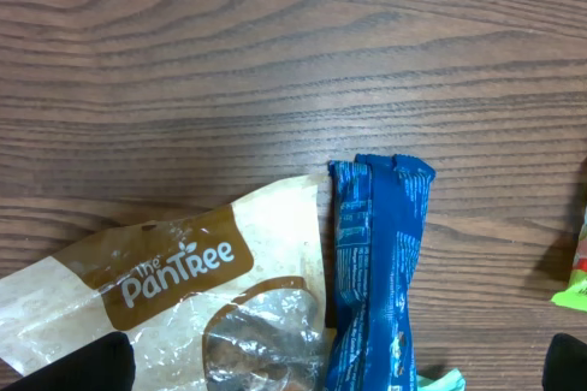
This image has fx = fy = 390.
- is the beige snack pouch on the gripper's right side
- no
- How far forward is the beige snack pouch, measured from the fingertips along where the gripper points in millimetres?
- 82 mm
